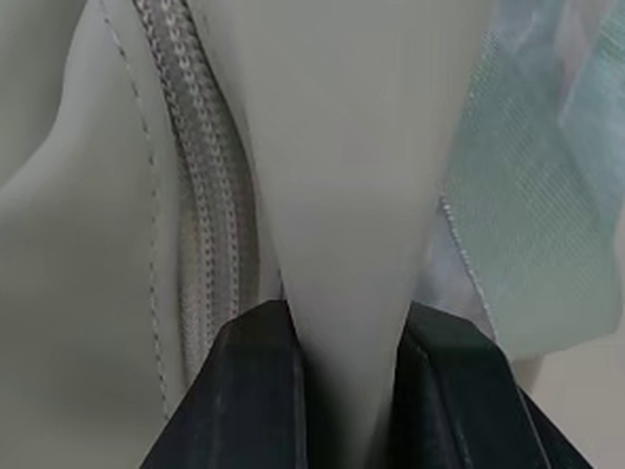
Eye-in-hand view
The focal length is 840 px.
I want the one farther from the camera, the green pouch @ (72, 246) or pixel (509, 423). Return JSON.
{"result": "green pouch @ (72, 246)"}
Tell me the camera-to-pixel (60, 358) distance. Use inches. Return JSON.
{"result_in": 4.4}
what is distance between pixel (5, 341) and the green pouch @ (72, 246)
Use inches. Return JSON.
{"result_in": 0.7}
